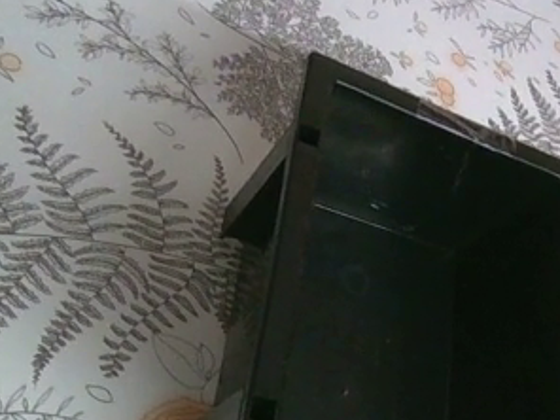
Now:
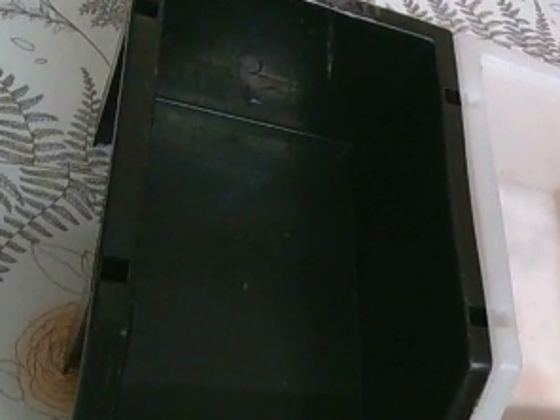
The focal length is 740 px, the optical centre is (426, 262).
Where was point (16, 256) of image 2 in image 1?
[137, 345]
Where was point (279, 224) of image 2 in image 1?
[382, 330]
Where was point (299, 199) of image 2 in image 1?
[403, 306]
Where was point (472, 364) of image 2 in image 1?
out of view
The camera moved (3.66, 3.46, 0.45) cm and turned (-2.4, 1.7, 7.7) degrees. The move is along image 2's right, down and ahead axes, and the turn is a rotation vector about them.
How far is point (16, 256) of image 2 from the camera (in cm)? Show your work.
Same point in image 1: (137, 345)
Lens distortion: small
With the camera's turn undone = (137, 345) rotated by (2.4, -1.7, -7.7) degrees = (125, 354)
Shift in x = 125 − 16 = 109 px
Pixels from centre = 125 − 426 = -301 px
Depth = (focal length × move right − pixels from centre × move ahead) ÷ shift = (740 × 3.66 − (-301) × 0.45) ÷ 109 = (2708.4 − (-135.45)) ÷ 109 = 2843.85 ÷ 109 = 26.1 cm
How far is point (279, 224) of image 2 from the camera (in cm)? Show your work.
Same point in image 1: (382, 330)
Lens distortion: small
With the camera's turn undone = (382, 330) rotated by (2.4, -1.7, -7.7) degrees = (368, 306)
Shift in x = 368 − 279 = 89 px
Pixels from centre = 368 − 426 = -58 px
Depth = (focal length × move right − pixels from centre × move ahead) ÷ shift = (740 × 3.66 − (-58) × 0.45) ÷ 89 = (2708.4 − (-26.1)) ÷ 89 = 2734.5 ÷ 89 = 30.7 cm
